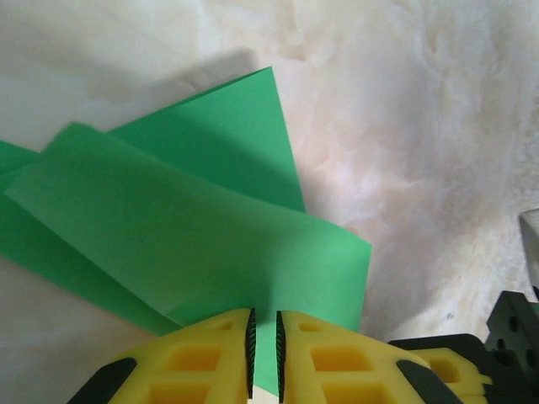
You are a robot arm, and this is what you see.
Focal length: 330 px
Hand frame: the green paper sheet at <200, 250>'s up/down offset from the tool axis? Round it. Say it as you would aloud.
Up by two centimetres
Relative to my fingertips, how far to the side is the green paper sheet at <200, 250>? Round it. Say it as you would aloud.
Left by two centimetres
